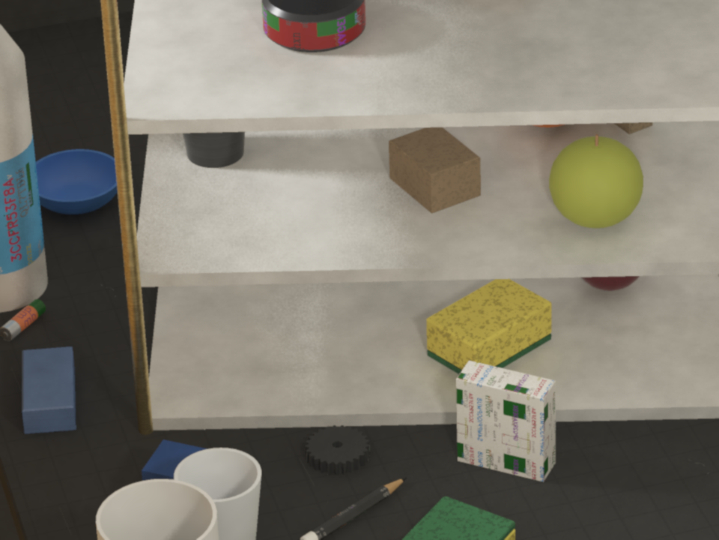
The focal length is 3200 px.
Input: How much distance separates the camera from the block at (49, 390)?
Output: Roughly 8.9 ft.
Input: So how far away from us is the sponge at (489, 326) in this picture?
Output: I'd say 8.9 ft.
Input: how about the box at (434, 168), is it farther than 20 ft from the camera
True or false?
Output: False
Input: Estimate the camera's range to point (569, 35).
Output: It's 8.6 ft away.
